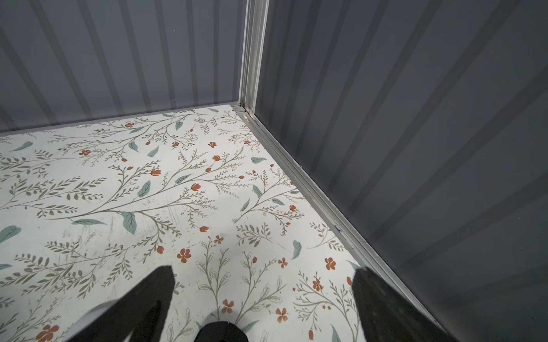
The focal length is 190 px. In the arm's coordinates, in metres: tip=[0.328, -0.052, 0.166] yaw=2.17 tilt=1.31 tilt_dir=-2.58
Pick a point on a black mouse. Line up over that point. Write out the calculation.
Black mouse: at (223, 330)
Going straight down, the gripper lands at: (242, 340)
Error right in the picture ≈ -0.020 m
Error up in the picture ≈ 0.004 m
Picture right, in the arm's axes = (cos(yaw), sin(yaw)) = (cos(2.17), sin(2.17)) = (-0.564, 0.826)
Picture up, in the arm's axes = (-sin(yaw), cos(yaw)) = (-0.826, -0.564)
Move = error right × picture right + error up × picture up = -0.020 × (-0.564, 0.826) + 0.004 × (-0.826, -0.564) = (0.008, -0.019) m
Target = tip + move = (0.328, -0.052) + (0.008, -0.019) = (0.336, -0.071) m
Distance to move = √(0.008² + (-0.019)²) = 0.021 m
Lined up before moving (within 0.02 m)? 0.021 ≥ 0.02, so no
